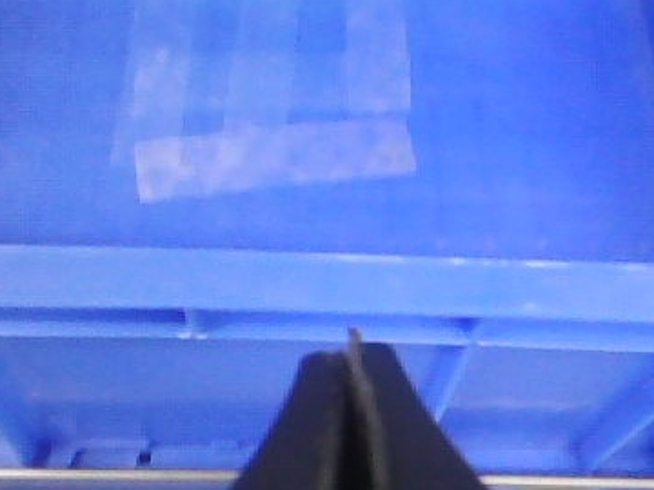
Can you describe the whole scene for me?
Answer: The view looks down at a blue plastic container with a raised rim and ribs along its near side. Strips of translucent tape are stuck to the blue surface near the top. Dark gripper fingers reach in from the bottom edge, and the picture is somewhat blurry.
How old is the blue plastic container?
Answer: I can't tell its age from the photo.
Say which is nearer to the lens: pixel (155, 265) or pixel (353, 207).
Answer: pixel (155, 265)
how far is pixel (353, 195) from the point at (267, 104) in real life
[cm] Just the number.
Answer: 6.1
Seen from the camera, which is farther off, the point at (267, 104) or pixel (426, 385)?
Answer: point at (267, 104)
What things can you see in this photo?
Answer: A blue plastic container, strips of clear tape, dark gripper fingers
